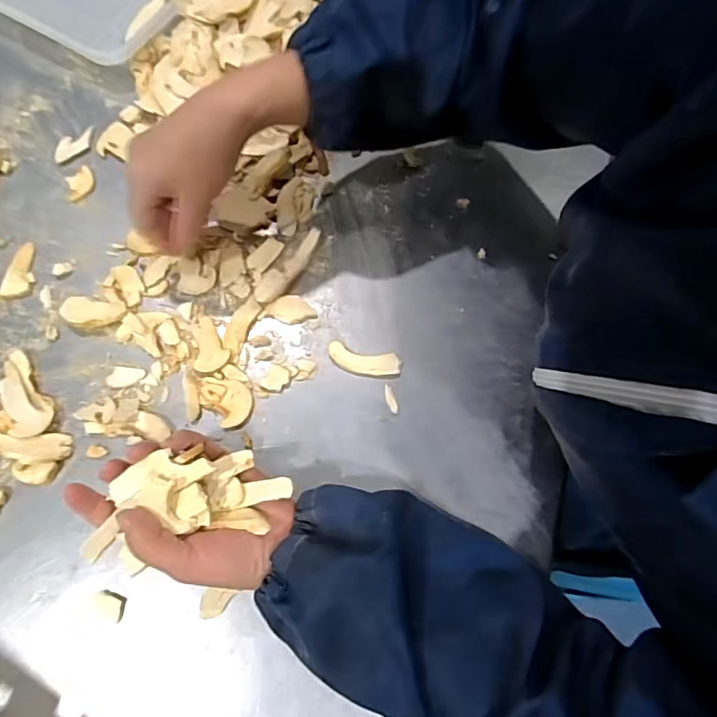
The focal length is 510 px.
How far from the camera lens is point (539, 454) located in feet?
1.296

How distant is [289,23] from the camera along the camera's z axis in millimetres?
482

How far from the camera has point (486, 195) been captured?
18.34 inches

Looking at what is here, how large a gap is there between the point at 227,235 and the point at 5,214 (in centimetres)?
19.4

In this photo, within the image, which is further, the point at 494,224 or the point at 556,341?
the point at 494,224

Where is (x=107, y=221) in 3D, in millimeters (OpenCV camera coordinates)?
(-219, -120, 451)

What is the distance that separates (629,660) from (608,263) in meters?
0.209

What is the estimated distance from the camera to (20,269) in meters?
0.431

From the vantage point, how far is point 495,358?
1.373 ft

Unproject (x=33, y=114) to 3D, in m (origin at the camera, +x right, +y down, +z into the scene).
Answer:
(-0.307, -0.231, 0.491)

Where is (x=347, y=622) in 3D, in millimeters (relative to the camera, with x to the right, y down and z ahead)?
(-6, 147, 285)

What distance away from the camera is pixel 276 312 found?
0.423 metres

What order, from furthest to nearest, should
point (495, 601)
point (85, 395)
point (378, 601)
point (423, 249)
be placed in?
point (423, 249) > point (85, 395) > point (495, 601) > point (378, 601)

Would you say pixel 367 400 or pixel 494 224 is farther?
pixel 494 224

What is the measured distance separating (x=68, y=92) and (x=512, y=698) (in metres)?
0.616

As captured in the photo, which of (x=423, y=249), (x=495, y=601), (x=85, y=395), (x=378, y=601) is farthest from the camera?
(x=423, y=249)

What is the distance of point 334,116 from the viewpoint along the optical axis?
351 mm

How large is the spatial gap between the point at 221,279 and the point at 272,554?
0.758ft

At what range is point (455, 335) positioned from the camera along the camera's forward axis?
0.424 meters

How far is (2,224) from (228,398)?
259 mm

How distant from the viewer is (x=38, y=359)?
0.408 m
